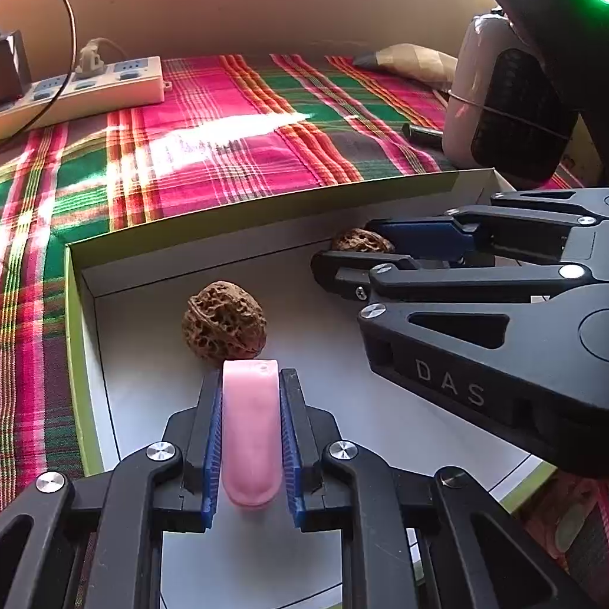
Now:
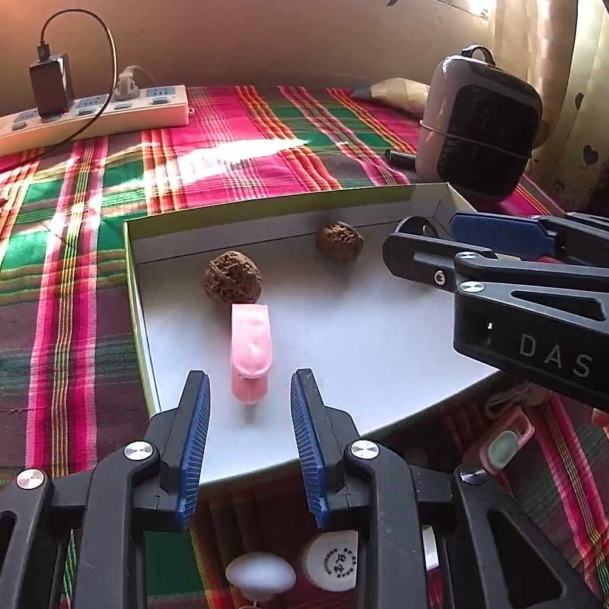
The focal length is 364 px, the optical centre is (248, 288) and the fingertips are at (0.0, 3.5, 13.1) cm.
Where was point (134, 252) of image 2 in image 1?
[85, 284]
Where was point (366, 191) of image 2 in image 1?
[392, 183]
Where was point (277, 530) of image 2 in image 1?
out of view
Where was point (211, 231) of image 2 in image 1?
[191, 247]
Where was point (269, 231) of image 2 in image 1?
[270, 242]
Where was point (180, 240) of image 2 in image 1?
[147, 263]
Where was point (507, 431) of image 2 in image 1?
[574, 507]
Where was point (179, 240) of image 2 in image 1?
[146, 263]
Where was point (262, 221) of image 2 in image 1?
[261, 229]
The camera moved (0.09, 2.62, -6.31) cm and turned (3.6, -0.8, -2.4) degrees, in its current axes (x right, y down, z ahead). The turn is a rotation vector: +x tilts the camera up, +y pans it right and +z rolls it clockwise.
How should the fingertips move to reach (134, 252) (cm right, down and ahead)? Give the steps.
Match in image 1: (85, 284)
Lens distortion: small
Without the rotation = (85, 284) rotated by (-3.6, 0.8, 2.4) degrees = (91, 300)
Disparity in y = 300 - 252 = 48 px
Pixels from centre = 300 - 288 = 12 px
Depth = (focal length * move down - pixels from centre * move ahead) / disparity = (364 * 2.62 - 12 * (-6.31)) / 48 = (953.68 - (-75.72)) / 48 = 1029.4 / 48 = 21.4 cm
Right of the camera ~ -7.0 cm
Down from the camera ~ -2.2 cm
Offset = (right, down, depth) - fingertips = (-7.0, -2.2, 21.4) - (0.0, 3.5, 13.1) = (-7.0, -5.7, 8.3) cm
Would closing now pinch that exact spot? no
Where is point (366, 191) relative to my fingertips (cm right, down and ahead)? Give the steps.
Match in image 1: (392, 183)
Lens distortion: too large to triangulate
Depth ~ 23.1 cm
Right of the camera ~ 8.0 cm
Down from the camera ~ -6.6 cm
Offset = (right, down, depth) - fingertips = (8.0, -6.6, 23.1) - (0.0, 3.5, 13.1) = (8.0, -10.1, 10.0) cm
Would closing now pinch that exact spot? no
